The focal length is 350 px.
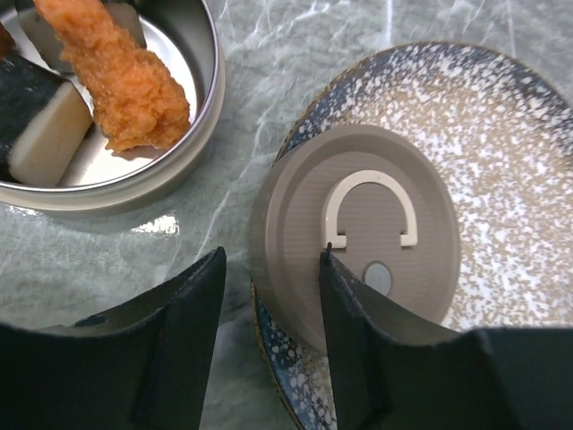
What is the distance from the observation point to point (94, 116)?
5.81 inches

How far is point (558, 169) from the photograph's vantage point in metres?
0.246

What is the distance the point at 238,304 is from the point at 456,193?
149mm

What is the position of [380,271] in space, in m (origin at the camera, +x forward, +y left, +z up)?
(0.168, -0.046, -0.026)

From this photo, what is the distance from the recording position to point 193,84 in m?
0.176

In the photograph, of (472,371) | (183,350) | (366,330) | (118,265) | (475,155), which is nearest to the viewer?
(472,371)

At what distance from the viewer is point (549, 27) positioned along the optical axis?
0.277 metres

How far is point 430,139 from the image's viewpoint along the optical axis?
0.713 feet

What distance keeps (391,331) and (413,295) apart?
0.117 metres

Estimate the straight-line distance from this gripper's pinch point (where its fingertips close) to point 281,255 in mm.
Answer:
6

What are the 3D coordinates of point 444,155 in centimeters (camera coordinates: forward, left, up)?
(21.9, -10.0, 3.9)

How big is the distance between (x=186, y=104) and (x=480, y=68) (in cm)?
19.2

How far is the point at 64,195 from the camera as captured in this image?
11.6 centimetres

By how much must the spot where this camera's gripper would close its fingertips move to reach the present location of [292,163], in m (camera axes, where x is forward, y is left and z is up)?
(0.003, -0.009, 0.041)

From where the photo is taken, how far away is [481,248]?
0.219 m

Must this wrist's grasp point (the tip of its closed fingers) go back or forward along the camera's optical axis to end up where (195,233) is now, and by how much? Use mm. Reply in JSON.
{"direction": "forward", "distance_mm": 28}

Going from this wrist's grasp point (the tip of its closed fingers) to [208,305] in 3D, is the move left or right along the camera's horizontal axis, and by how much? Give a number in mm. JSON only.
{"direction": "left", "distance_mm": 20}

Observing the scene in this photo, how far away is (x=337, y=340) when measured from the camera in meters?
0.097

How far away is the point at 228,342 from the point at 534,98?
0.828ft

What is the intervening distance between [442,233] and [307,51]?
13.2cm

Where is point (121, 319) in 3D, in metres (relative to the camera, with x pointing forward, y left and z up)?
(0.076, 0.036, -0.022)

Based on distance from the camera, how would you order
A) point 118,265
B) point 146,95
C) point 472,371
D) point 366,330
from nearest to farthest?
point 472,371, point 366,330, point 146,95, point 118,265

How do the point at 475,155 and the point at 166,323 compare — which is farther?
the point at 475,155

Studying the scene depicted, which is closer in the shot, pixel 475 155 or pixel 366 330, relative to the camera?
pixel 366 330

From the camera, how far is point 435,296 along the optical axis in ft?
0.603

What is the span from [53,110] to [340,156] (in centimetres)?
12.0

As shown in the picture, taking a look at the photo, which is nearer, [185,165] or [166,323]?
[166,323]
